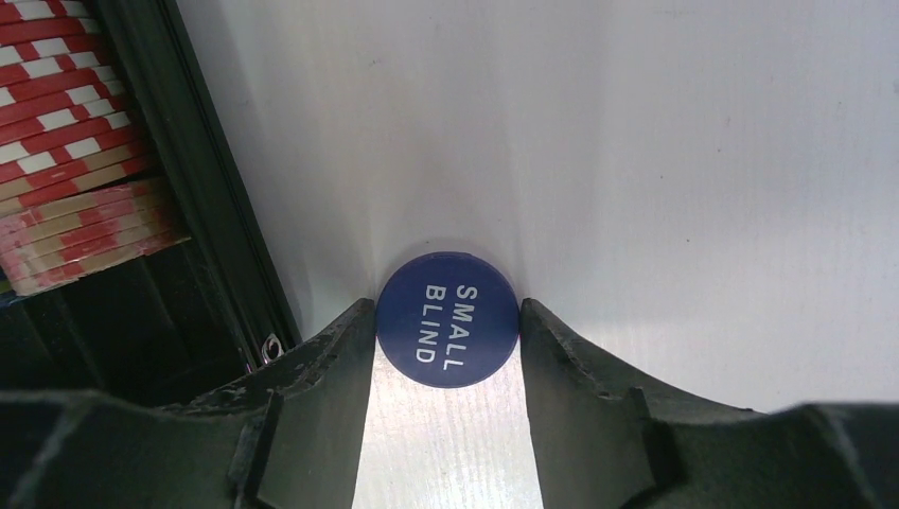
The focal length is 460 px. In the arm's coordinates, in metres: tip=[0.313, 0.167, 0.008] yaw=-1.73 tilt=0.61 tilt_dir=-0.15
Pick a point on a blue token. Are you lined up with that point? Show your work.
Blue token: at (447, 302)
Where the gripper would land, going straight down: (448, 306)
Offset right in the picture ~ 0.001 m
Offset up in the picture ~ 0.003 m
Picture right, in the arm's axes = (cos(yaw), sin(yaw)) = (cos(-1.73), sin(-1.73)) = (-0.159, -0.987)
Picture up, in the arm's axes = (-sin(yaw), cos(yaw)) = (0.987, -0.159)
Move = offset right * picture right + offset up * picture up = 0.001 * (-0.159, -0.987) + 0.003 * (0.987, -0.159) = (0.003, -0.001) m
Goal = tip + move = (0.313, 0.167) + (0.003, -0.001) = (0.316, 0.166) m
Distance to move = sqrt(0.003**2 + (-0.001)**2) = 0.003 m
Lined up (within 0.02 m)? 0.003 < 0.02, so yes
